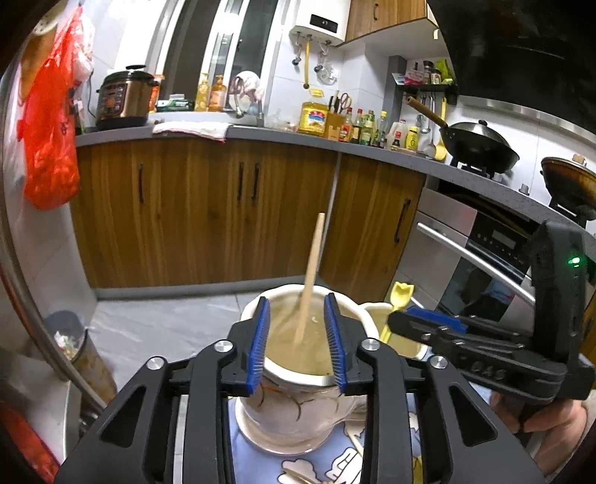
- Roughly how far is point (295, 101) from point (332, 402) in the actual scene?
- 1521 mm.
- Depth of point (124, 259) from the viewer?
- 788 mm.
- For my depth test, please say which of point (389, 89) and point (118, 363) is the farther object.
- Point (389, 89).
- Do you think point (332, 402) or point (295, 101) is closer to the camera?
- Point (332, 402).
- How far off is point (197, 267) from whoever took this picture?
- 962 mm.
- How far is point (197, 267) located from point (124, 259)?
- 353 mm.
